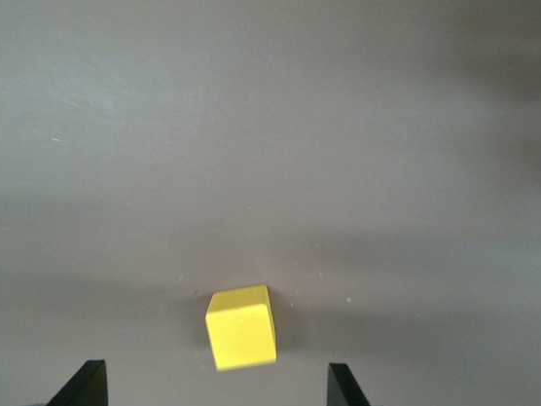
gap fingertips the block:
13.2 centimeters
